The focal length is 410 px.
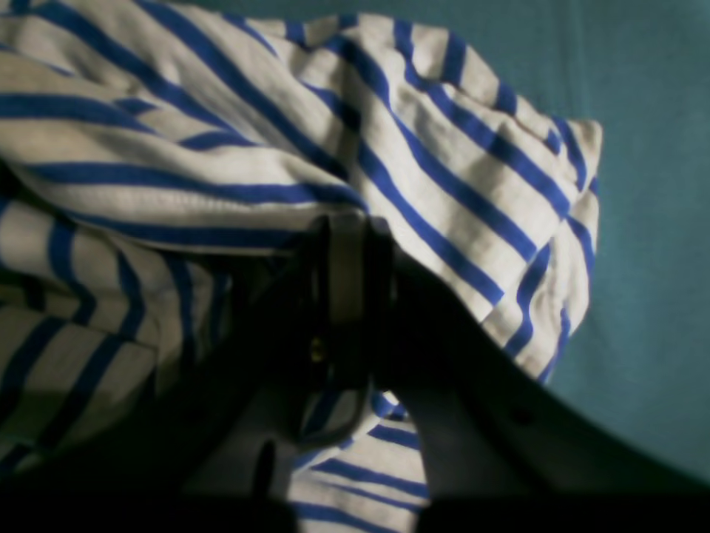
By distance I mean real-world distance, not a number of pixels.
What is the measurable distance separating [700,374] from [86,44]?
27.7 centimetres

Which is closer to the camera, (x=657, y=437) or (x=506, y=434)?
(x=506, y=434)

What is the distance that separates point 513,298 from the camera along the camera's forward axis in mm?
145

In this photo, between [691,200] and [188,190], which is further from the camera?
[691,200]

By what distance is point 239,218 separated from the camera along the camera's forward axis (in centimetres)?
10.9

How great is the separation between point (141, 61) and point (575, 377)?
0.201 meters

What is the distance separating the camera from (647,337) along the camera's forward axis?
183 mm

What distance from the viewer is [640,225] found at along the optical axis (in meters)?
0.170

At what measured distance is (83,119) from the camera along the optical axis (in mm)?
100

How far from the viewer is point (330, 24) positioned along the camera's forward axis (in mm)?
132

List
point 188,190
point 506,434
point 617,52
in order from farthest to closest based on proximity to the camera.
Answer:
point 617,52
point 188,190
point 506,434

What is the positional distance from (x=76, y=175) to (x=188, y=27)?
4.8cm

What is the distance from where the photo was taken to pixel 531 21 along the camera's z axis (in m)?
0.146

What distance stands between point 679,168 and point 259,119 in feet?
0.565

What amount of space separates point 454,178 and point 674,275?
12.5 centimetres

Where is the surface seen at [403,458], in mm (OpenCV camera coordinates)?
(19, 73, 155)

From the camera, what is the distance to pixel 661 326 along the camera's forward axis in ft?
0.600

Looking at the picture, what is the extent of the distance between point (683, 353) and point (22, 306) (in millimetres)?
263

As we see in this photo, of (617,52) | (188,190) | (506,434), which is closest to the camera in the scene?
(506,434)

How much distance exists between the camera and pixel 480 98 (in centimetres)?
13.4

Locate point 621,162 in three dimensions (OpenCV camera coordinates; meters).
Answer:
(0.108, -0.042, 0.163)

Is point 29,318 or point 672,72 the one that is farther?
point 672,72

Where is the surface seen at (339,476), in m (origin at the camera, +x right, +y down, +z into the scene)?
(-0.006, 0.080, 0.154)
